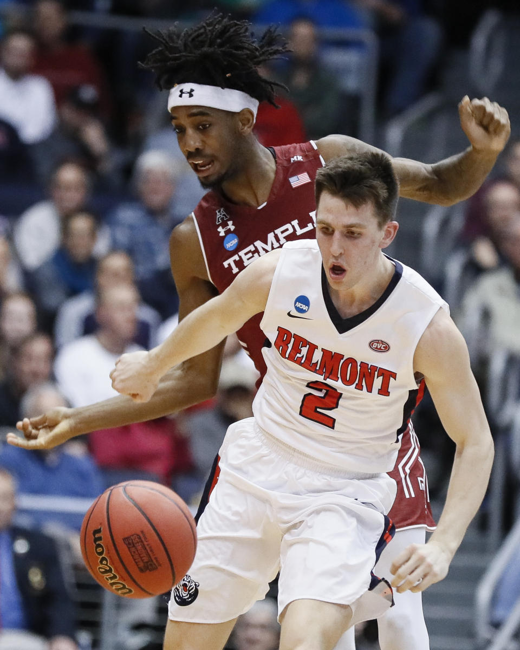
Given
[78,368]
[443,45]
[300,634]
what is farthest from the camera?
[443,45]

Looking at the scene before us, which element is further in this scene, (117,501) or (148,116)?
(148,116)

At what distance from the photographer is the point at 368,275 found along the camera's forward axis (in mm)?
7770

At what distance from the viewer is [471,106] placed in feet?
29.9

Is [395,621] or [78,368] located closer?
[395,621]

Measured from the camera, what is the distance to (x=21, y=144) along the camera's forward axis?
20.3 meters

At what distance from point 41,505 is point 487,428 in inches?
286

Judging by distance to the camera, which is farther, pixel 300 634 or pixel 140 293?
pixel 140 293

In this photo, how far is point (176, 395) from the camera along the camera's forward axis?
9.51 metres

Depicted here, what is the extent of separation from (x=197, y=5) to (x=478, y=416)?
622 inches

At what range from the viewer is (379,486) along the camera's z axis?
27.0ft

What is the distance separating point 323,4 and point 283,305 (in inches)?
572

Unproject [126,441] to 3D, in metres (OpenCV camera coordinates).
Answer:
(-0.88, 0.77, 15.32)

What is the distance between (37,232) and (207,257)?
964cm

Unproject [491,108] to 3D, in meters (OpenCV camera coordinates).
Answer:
(0.91, -0.85, 9.12)

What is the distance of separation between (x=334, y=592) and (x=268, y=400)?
3.58 feet

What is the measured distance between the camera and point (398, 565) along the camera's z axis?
23.0 feet

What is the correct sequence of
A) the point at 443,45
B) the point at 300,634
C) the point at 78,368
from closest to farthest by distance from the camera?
the point at 300,634, the point at 78,368, the point at 443,45

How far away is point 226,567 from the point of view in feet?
27.1

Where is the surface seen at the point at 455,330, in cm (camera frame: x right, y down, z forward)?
(65, 2, 773)

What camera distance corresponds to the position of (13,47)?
20.4 meters

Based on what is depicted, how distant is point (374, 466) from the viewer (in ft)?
26.9

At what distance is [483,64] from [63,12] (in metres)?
4.63
